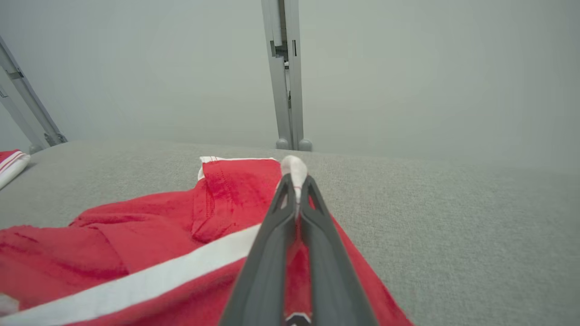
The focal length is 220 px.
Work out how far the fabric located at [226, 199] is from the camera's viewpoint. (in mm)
223 mm

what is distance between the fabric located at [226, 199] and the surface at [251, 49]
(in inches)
18.2 in

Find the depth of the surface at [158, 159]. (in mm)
359 mm

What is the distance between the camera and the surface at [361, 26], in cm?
47.6 cm

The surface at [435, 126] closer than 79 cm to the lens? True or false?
true

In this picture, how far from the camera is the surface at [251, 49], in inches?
21.9 in

